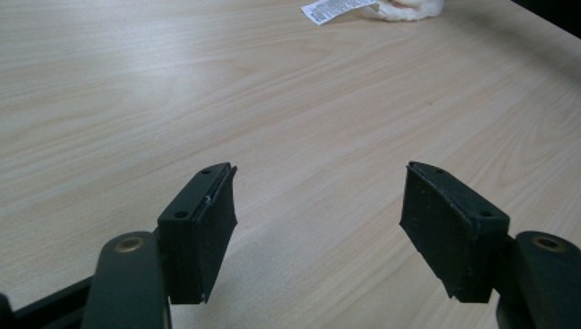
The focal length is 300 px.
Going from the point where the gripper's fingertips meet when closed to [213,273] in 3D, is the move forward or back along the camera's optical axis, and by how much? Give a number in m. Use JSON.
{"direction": "back", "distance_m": 0.033}

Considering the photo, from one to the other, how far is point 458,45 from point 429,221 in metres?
0.319

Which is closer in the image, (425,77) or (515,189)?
(515,189)

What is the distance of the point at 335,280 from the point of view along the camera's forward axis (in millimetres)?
141

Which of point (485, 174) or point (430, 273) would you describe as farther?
point (485, 174)

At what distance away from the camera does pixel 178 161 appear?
0.525 ft

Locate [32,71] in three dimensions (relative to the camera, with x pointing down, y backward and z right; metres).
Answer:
(-0.054, -0.172, -0.151)

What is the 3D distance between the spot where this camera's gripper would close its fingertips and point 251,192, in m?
0.055

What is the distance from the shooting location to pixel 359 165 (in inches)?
7.41

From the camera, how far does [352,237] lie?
0.513 feet

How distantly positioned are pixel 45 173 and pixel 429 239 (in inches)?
6.54

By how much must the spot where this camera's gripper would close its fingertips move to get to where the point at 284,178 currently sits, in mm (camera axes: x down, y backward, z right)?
(1, -55, -13)

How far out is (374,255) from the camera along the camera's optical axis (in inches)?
6.02

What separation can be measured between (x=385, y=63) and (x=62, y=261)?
0.875 feet

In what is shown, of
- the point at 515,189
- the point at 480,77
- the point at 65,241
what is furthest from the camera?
the point at 480,77

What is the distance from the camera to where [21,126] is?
5.92 inches

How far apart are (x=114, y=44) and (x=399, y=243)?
0.730ft

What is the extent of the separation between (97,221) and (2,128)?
0.074m

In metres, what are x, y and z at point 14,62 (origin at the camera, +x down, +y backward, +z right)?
(-0.060, -0.174, -0.162)

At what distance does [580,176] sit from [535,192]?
0.059 m

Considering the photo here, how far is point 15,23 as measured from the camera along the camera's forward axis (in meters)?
0.193

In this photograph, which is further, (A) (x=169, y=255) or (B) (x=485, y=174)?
(B) (x=485, y=174)

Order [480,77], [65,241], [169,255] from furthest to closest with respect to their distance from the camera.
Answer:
[480,77] → [65,241] → [169,255]

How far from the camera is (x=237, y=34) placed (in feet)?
0.792

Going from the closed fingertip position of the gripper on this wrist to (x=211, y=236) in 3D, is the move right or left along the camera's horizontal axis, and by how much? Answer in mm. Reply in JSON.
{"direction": "left", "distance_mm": 31}

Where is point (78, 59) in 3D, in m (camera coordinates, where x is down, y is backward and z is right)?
(-0.066, -0.186, -0.134)

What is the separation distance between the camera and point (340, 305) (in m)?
0.135
